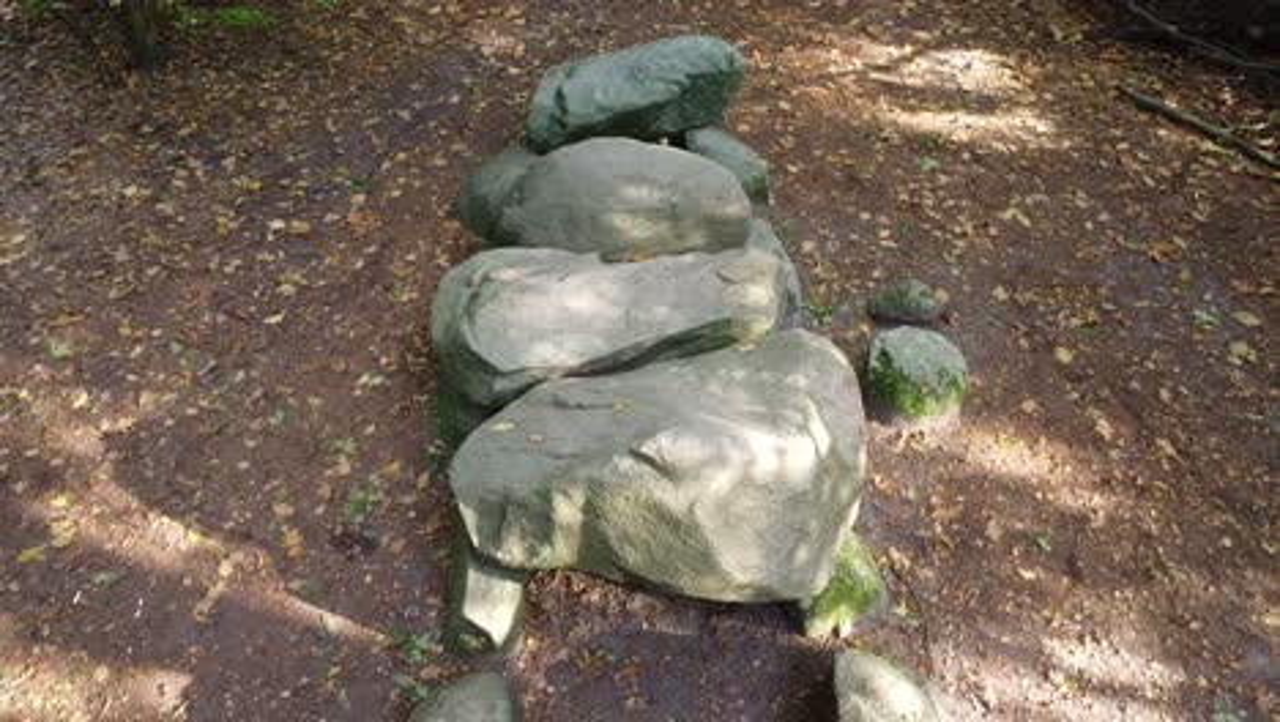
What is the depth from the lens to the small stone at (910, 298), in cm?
490.2
